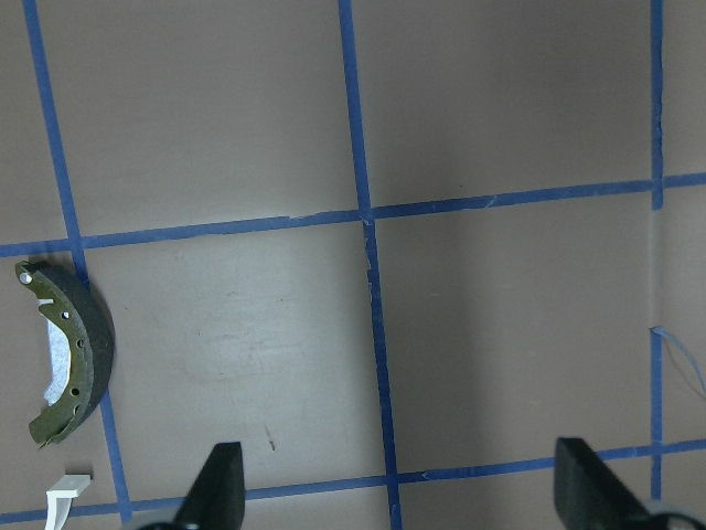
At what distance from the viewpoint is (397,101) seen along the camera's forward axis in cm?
41.0

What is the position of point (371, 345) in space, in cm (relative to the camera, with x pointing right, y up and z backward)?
(1.3, -6.7, -44.2)

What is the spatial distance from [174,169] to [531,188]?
29.2cm

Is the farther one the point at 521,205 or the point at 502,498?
the point at 502,498

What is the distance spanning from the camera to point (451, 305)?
17.24 inches

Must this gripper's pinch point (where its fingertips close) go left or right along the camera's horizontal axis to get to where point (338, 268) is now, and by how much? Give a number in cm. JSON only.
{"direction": "left", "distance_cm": 2.7}

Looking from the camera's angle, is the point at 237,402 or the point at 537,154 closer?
the point at 537,154

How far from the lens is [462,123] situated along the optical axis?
1.356ft

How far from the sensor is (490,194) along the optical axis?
42.3cm

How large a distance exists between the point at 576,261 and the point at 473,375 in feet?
0.43

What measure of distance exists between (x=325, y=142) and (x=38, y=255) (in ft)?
0.84

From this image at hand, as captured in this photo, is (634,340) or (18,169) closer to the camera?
(18,169)

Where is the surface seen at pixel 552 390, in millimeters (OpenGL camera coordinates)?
(173, -109, -452)

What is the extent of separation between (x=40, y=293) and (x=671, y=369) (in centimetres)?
53.9

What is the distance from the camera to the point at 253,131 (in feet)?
1.35

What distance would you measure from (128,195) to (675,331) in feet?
1.57

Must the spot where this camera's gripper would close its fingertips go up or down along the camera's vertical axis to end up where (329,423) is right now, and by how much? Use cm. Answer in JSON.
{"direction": "down", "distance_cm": 8.1}

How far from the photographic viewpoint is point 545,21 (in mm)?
402

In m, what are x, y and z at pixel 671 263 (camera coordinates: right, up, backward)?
(0.269, 0.003, -0.436)

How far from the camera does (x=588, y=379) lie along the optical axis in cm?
45.1

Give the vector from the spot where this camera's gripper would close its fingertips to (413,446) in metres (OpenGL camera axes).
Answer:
(0.039, -0.103, -0.298)

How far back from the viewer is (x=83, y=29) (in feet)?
1.30

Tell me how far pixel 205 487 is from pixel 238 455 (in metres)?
0.02

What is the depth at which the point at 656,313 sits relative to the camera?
0.44m

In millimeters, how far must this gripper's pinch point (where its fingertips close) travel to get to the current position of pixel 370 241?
279
